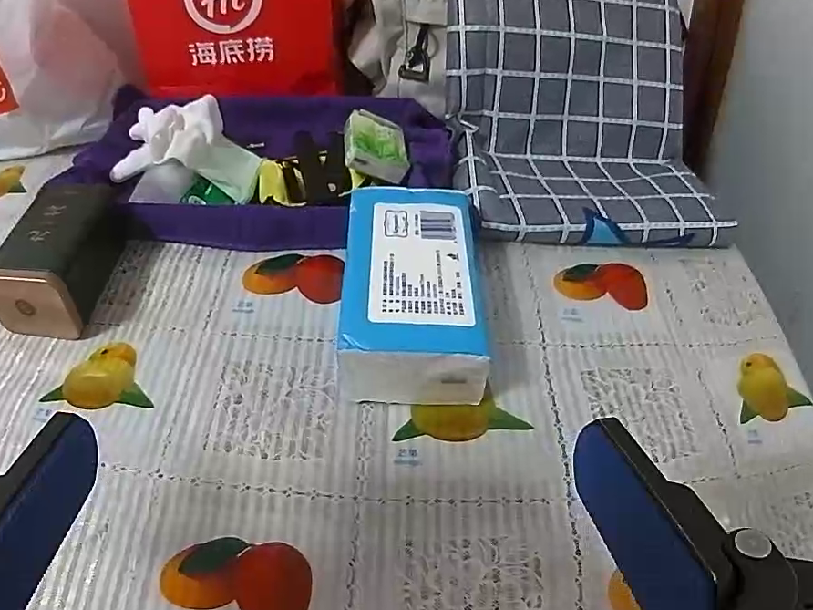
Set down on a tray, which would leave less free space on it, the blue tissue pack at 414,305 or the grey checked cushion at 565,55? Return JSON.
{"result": "the grey checked cushion"}
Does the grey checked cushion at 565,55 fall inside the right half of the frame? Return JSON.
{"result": "yes"}
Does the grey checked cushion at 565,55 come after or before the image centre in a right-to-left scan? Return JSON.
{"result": "before"}
